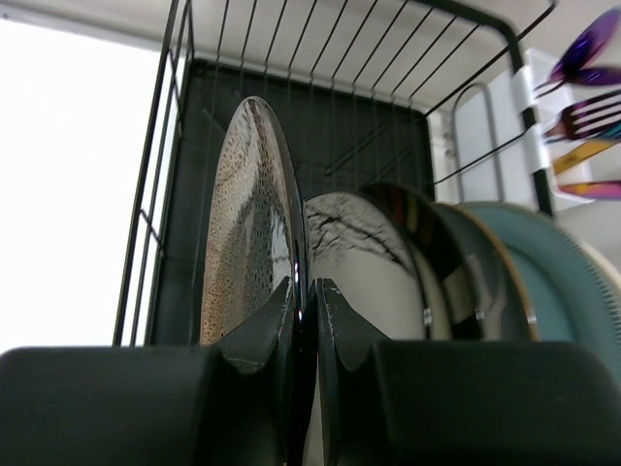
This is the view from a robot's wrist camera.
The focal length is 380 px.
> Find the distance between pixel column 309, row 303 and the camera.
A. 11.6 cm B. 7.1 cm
A
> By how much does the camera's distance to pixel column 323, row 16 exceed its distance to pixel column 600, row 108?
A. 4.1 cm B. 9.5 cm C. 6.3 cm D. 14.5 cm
B
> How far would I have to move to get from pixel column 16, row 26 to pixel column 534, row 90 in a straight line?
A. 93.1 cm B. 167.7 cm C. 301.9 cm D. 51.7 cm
D
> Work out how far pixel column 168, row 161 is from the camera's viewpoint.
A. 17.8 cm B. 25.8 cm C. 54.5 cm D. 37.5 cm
D
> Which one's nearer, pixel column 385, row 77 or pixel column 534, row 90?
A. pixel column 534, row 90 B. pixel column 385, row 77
A
